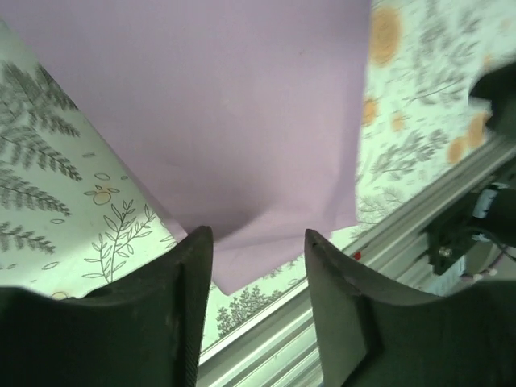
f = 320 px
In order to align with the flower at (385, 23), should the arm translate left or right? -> Should be right.
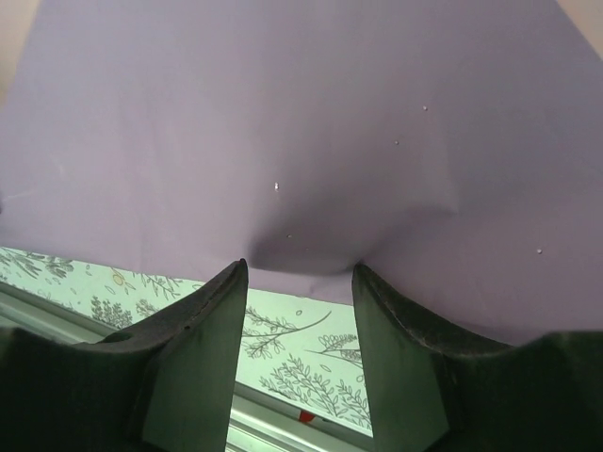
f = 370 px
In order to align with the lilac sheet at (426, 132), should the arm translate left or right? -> Should be right.
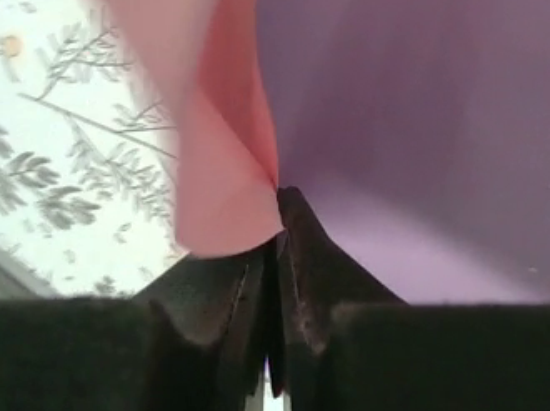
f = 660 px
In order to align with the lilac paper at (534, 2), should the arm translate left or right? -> Should be right.
